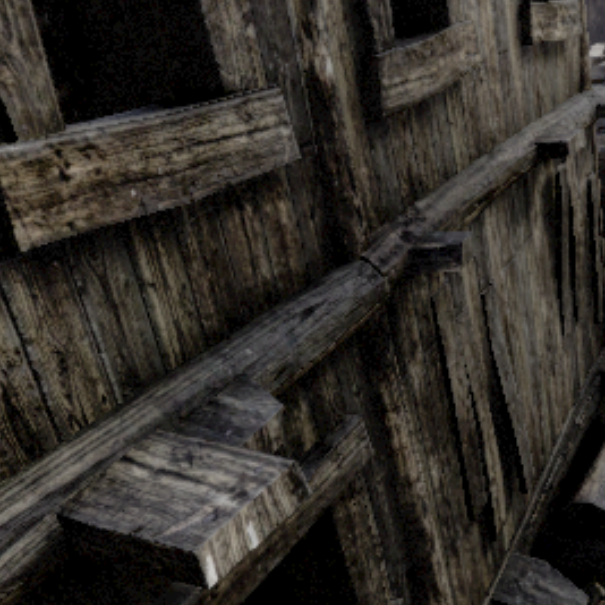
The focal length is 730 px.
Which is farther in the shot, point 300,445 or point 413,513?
point 413,513

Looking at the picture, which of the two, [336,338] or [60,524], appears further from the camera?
[336,338]

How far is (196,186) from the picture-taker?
8.53ft

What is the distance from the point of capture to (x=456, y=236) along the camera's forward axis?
3.76 m

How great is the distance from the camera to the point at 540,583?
197 inches

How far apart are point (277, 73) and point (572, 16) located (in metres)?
4.16

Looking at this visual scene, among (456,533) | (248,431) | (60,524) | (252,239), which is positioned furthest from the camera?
(456,533)

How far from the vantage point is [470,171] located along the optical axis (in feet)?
15.0

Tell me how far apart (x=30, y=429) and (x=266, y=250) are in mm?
1248

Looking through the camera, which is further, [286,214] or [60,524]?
[286,214]

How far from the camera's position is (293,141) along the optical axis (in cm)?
303

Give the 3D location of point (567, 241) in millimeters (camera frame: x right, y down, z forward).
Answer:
(2341, -544, 6219)

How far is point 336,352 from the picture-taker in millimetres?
3493

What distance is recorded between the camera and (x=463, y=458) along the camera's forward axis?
453 cm

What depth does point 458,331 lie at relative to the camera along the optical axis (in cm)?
442

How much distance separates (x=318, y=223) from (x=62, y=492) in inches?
67.6

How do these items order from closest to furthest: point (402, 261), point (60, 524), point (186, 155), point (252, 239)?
point (60, 524)
point (186, 155)
point (252, 239)
point (402, 261)

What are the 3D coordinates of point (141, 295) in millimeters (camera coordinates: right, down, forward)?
(-546, -27, 2538)

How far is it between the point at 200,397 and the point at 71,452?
496 mm

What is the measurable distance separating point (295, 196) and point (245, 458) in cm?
141

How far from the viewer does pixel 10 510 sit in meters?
2.04

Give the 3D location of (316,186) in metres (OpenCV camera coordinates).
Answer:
(0.07, -0.54, 3.35)

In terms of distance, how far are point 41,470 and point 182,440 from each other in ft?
1.36
